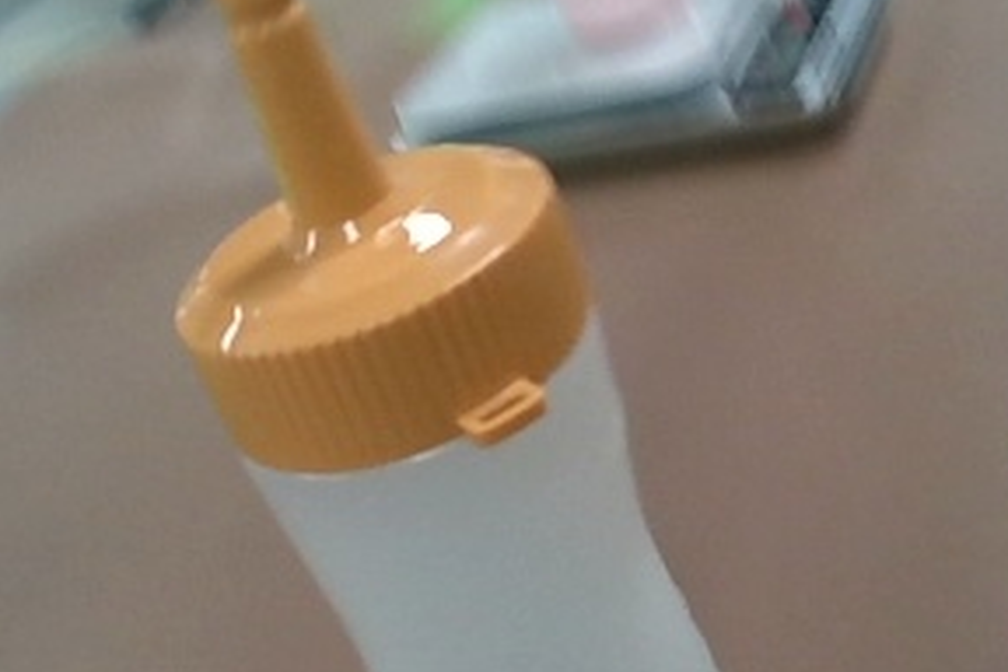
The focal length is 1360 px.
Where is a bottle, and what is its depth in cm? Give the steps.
Pixel: (502, 635)
Edge pixels: (312, 574), (628, 432)
Apparent span = √((628 - 312)² + (574 - 432)²) = 346 px
Physical span ≈ 4.8 cm
Depth = focal length · physical span / apparent span = 1360 · 4.8 / 346 = 18.9 cm
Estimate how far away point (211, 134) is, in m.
0.786
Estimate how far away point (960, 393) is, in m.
0.369
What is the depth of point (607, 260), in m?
0.498
